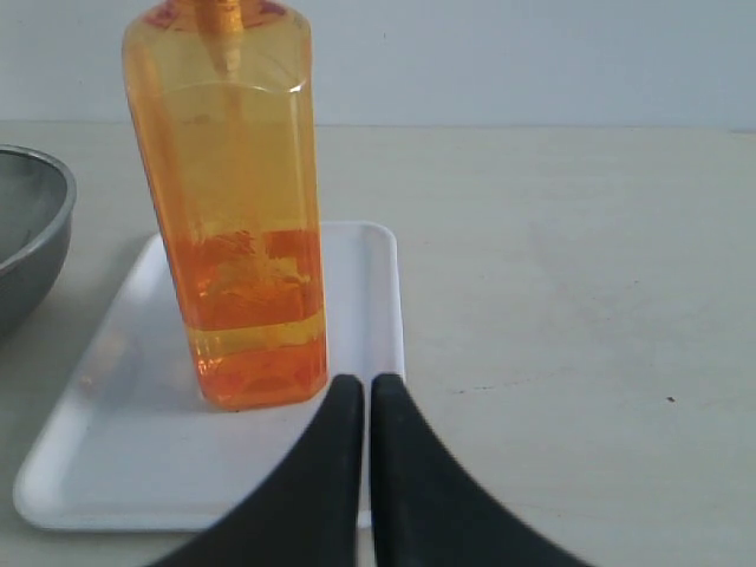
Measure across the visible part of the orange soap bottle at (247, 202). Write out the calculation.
True size ≈ 7.1 cm
Edge pixels: (154, 207), (315, 199)
Size in the image = √((315 - 154)² + (207 - 199)²) = 161 px
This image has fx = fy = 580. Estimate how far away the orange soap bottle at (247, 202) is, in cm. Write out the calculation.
Depth = focal length · true size / size in the image = 580 · 7.1 / 161 = 25.6 cm
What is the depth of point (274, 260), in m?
0.281
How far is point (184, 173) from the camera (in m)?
0.247
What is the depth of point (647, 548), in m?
0.270
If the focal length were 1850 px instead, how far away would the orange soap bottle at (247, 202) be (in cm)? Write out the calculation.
Depth = focal length · true size / size in the image = 1850 · 7.1 / 161 = 81.6 cm
